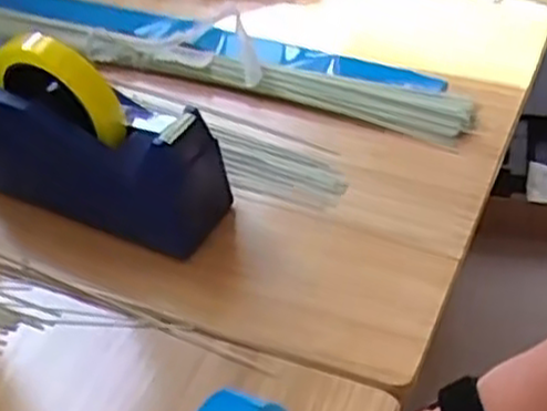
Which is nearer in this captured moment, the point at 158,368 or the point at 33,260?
the point at 158,368

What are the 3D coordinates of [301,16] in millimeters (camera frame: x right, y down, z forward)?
(30, -195, 870)

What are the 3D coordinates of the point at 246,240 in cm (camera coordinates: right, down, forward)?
(-2.0, 2.6, 60.9)

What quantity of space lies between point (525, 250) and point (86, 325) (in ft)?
2.782

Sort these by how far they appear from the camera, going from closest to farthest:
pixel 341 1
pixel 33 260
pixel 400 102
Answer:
pixel 33 260 → pixel 400 102 → pixel 341 1

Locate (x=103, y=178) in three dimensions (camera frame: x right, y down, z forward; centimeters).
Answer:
(-11.7, -1.8, 58.1)

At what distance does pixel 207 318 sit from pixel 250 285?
0.129 feet

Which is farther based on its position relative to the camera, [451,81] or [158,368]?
[451,81]

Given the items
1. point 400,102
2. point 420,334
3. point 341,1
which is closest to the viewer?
point 420,334

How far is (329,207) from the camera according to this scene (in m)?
0.628

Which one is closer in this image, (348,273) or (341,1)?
(348,273)

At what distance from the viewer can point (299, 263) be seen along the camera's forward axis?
0.586 m

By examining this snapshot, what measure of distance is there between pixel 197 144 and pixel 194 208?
4.5 centimetres

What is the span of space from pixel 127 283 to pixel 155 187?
0.251ft

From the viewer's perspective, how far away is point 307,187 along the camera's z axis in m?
0.642

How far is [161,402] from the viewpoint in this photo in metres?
0.535

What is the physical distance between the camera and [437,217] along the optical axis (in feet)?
2.004

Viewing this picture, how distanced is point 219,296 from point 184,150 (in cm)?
10.2

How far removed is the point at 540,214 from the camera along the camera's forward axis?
4.007ft

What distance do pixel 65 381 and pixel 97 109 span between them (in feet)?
0.602

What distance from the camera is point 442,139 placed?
2.179ft

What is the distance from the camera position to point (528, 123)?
1.361 m

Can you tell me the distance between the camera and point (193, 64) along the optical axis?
2.468ft
